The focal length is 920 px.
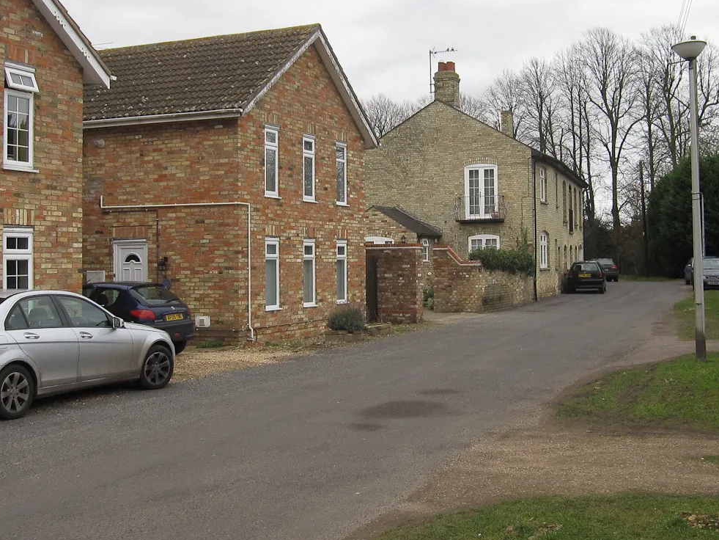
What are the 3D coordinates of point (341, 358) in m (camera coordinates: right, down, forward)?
(-0.34, 1.77, 18.70)

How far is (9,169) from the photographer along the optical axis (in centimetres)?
1618

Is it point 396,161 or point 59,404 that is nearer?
point 59,404

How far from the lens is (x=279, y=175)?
22.9m

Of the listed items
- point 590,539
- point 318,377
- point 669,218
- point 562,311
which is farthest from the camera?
point 669,218

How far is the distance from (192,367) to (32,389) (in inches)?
214

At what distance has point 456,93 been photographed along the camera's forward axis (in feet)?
148

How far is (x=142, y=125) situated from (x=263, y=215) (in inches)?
143

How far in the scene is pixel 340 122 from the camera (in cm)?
2582

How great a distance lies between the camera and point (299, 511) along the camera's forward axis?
7397mm

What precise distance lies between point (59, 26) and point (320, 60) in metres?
8.90

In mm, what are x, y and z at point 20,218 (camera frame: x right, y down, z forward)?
(-5870, -912, 16385)

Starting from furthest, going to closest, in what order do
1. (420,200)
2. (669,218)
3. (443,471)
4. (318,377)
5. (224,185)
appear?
(669,218), (420,200), (224,185), (318,377), (443,471)

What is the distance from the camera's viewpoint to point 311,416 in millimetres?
11611

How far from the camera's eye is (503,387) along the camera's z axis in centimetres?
1397

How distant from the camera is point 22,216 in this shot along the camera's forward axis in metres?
16.4

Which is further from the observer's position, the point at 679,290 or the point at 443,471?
the point at 679,290

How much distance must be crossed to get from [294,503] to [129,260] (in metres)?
15.9

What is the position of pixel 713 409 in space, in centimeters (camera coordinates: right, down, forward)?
(432, 170, 1102)

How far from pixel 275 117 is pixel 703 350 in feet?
38.6

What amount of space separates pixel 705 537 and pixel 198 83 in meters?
19.0

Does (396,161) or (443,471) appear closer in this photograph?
(443,471)

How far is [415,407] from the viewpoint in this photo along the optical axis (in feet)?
40.1
